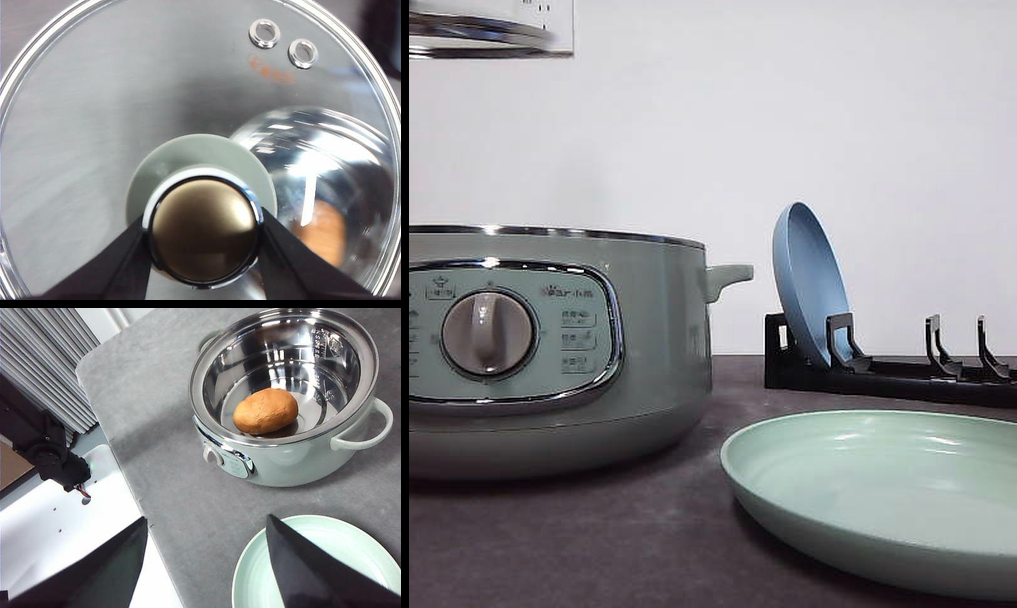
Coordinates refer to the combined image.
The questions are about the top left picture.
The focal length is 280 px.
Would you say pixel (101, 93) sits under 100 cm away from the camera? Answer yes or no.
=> Yes
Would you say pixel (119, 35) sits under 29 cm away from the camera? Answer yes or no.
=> No
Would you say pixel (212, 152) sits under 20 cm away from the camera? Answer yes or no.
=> Yes
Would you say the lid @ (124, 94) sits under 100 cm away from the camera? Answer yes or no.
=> Yes
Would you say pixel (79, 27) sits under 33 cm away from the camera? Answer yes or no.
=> No
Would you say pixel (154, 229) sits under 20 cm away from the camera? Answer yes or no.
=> Yes
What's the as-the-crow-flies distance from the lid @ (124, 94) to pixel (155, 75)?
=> 6.4 cm
